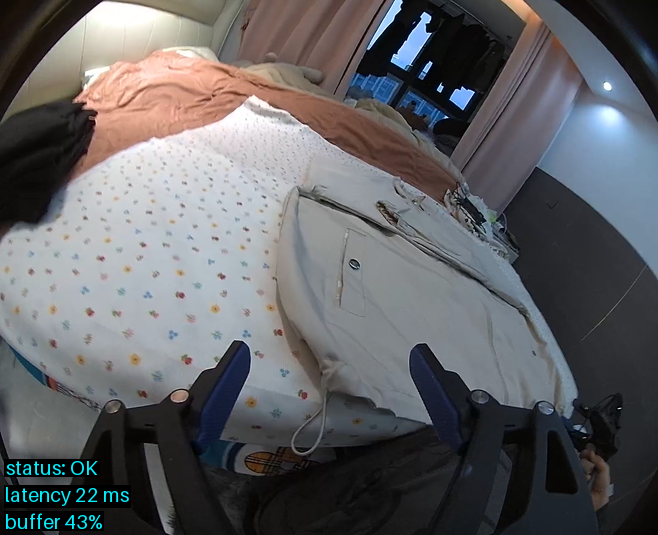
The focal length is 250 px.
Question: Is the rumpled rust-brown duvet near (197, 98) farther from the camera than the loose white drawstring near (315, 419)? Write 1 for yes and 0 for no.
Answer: 1

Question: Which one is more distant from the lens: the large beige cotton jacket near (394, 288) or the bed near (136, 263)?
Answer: the large beige cotton jacket

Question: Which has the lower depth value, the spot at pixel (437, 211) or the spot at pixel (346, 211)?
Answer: the spot at pixel (346, 211)

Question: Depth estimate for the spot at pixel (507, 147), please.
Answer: 133.1cm

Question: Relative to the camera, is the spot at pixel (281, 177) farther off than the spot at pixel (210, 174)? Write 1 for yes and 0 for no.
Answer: 1

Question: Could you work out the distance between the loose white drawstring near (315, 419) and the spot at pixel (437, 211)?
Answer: 76.0cm

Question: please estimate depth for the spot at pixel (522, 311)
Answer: 50.8cm

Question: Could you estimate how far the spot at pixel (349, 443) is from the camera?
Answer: 18.6cm

